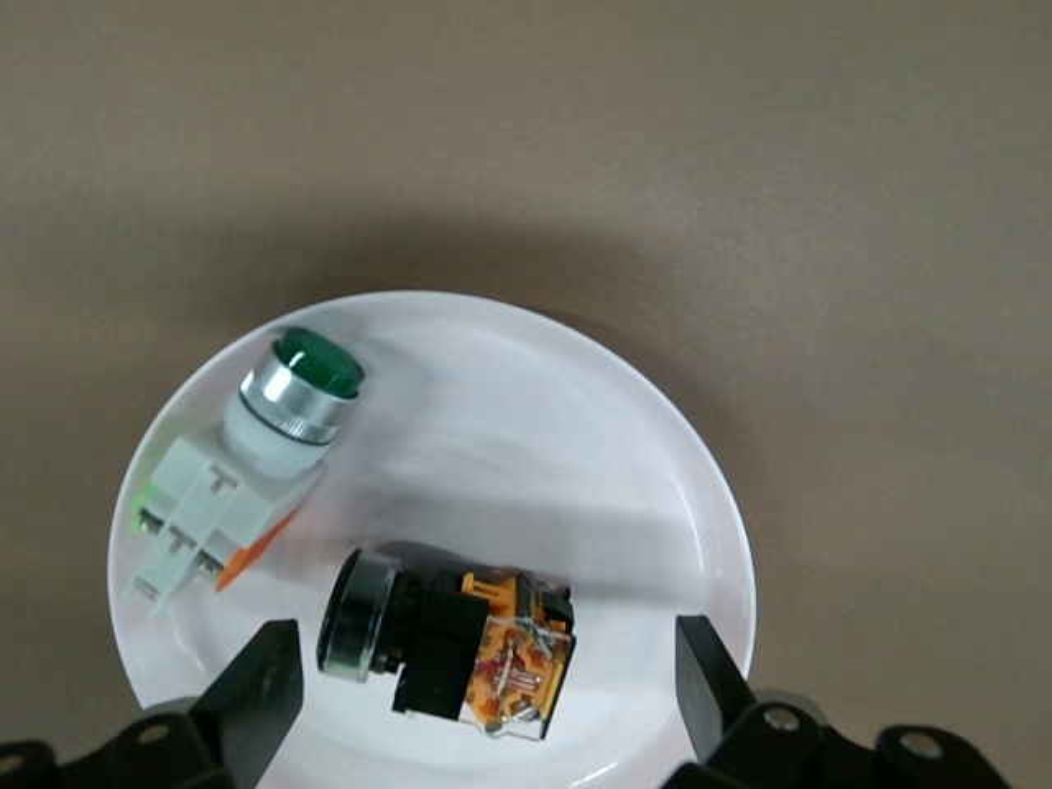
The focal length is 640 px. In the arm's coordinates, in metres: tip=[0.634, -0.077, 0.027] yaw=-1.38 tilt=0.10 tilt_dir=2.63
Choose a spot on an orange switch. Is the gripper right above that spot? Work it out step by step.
Orange switch: at (442, 645)
Spot straight below the gripper: (492, 606)
Gap right in the image ≈ -0.013 m
Gap up in the image ≈ -0.008 m
Image right, in the arm's axes = (cos(yaw), sin(yaw)) = (cos(-1.38), sin(-1.38)) = (0.190, -0.982)
Image up, in the arm's axes = (-sin(yaw), cos(yaw)) = (0.982, 0.190)
Move = gap right × image right + gap up × image up = -0.013 × (0.190, -0.982) + (-0.008) × (0.982, 0.190) = (-0.010, 0.011) m
Target = tip + move = (0.634, -0.077) + (-0.010, 0.011) = (0.624, -0.066) m
Length of the move = √((-0.010)² + 0.011²) = 0.015 m
Lined up (within 0.02 m)? 0.015 < 0.02, so yes
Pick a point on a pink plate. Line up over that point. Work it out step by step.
Pink plate: at (659, 477)
Spot straight below the gripper: (492, 606)
Gap right in the image ≈ 0.047 m
Gap up in the image ≈ 0.032 m
Image right, in the arm's axes = (cos(yaw), sin(yaw)) = (cos(-1.38), sin(-1.38)) = (0.190, -0.982)
Image up, in the arm's axes = (-sin(yaw), cos(yaw)) = (0.982, 0.190)
Move = gap right × image right + gap up × image up = 0.047 × (0.190, -0.982) + 0.032 × (0.982, 0.190) = (0.040, -0.040) m
Target = tip + move = (0.634, -0.077) + (0.040, -0.040) = (0.674, -0.117) m
Length of the move = √(0.040² + (-0.040)²) = 0.057 m
Lined up before the move (within 0.02 m)? 0.057 ≥ 0.02, so no
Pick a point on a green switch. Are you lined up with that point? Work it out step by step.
Green switch: at (247, 477)
Spot straight below the gripper: (492, 606)
Gap right in the image ≈ -0.059 m
Gap up in the image ≈ 0.041 m
Image right, in the arm's axes = (cos(yaw), sin(yaw)) = (cos(-1.38), sin(-1.38)) = (0.190, -0.982)
Image up, in the arm's axes = (-sin(yaw), cos(yaw)) = (0.982, 0.190)
Move = gap right × image right + gap up × image up = -0.059 × (0.190, -0.982) + 0.041 × (0.982, 0.190) = (0.029, 0.066) m
Target = tip + move = (0.634, -0.077) + (0.029, 0.066) = (0.663, -0.011) m
Length of the move = √(0.029² + 0.066²) = 0.072 m
Lined up (within 0.02 m)? 0.072 ≥ 0.02, so no
